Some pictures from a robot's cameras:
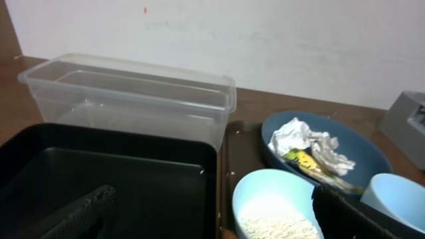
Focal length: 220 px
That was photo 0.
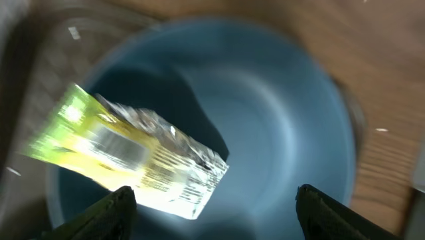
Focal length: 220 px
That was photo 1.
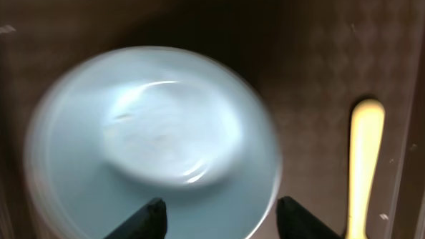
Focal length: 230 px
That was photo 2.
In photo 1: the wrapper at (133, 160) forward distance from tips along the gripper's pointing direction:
2.8 cm
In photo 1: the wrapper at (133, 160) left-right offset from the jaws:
left 4.5 cm
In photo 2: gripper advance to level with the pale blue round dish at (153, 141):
6.8 cm
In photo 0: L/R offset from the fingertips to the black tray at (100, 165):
left 16.6 cm
